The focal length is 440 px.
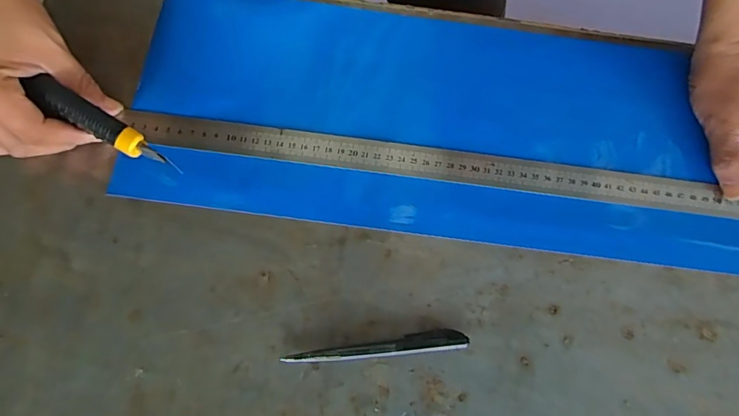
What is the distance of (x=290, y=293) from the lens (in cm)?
32.6

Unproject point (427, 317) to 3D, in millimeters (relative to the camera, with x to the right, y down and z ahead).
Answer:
(43, 81, 326)

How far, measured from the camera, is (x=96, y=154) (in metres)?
0.356

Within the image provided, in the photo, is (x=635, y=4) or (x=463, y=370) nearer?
(x=463, y=370)

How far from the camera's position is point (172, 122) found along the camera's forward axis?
1.183 ft

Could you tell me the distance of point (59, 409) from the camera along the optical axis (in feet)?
0.977

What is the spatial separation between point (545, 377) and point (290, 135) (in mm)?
267

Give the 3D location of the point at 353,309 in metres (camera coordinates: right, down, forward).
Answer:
(-0.012, 0.075, 0.325)

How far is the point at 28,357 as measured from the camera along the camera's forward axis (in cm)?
30.7

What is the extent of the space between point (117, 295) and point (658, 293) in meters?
0.406

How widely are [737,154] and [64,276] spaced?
1.714 feet

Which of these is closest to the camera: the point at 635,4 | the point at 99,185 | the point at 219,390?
the point at 219,390

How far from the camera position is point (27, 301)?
0.318 meters

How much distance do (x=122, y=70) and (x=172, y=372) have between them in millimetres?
253

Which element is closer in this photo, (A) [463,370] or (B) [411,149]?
(A) [463,370]

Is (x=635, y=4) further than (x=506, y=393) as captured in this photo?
Yes

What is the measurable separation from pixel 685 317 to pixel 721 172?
0.403 feet

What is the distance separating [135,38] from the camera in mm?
384

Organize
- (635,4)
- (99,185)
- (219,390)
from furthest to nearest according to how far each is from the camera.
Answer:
1. (635,4)
2. (99,185)
3. (219,390)

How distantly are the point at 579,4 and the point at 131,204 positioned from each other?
0.578 m

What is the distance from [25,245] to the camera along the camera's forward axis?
12.88 inches

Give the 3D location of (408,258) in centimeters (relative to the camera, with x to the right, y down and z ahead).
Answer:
(3.0, 3.9, 33.8)

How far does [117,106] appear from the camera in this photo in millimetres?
358
